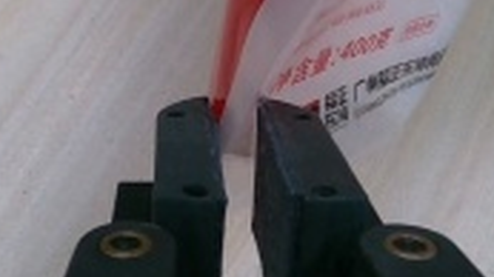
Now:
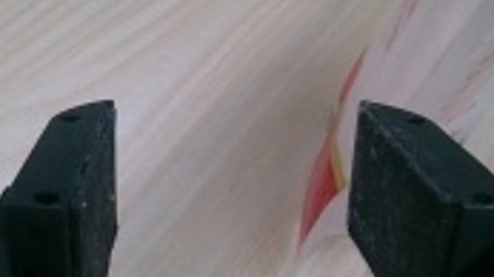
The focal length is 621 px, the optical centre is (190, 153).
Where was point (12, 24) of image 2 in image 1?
out of view
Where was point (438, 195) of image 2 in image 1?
on the gripper
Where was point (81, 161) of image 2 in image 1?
on the gripper
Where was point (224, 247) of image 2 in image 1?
out of view
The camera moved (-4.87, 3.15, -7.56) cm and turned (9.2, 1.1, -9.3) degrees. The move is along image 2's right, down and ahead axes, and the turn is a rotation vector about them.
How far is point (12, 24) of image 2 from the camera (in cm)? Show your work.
In image 1: out of view, so can't triangulate
Depth ≈ 26.5 cm
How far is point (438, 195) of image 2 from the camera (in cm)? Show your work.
In image 1: it moves with the camera, so can't triangulate
Depth ≈ 8.1 cm
